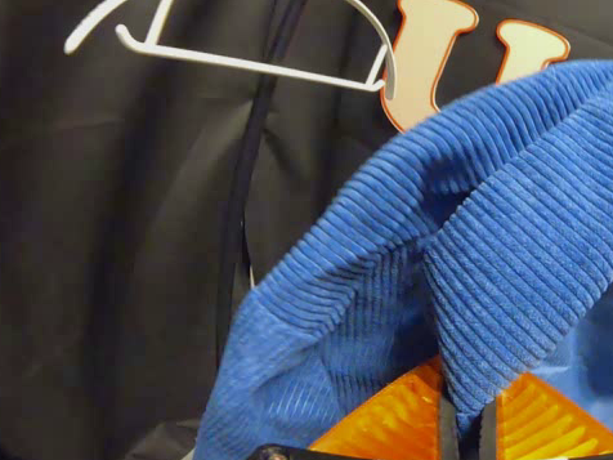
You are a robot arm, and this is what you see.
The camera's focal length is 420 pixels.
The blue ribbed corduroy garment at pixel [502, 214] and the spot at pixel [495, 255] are 14 mm apart.
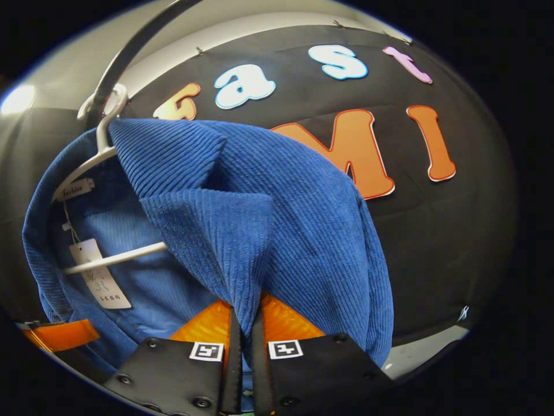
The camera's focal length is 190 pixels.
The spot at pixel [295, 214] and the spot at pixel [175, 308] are 142 mm apart.
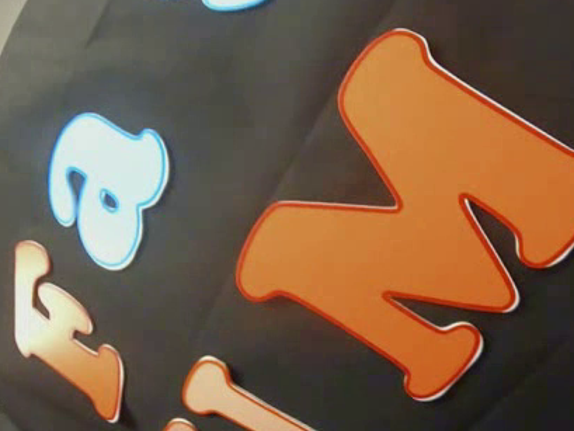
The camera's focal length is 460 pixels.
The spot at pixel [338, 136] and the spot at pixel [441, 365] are 318 mm apart.
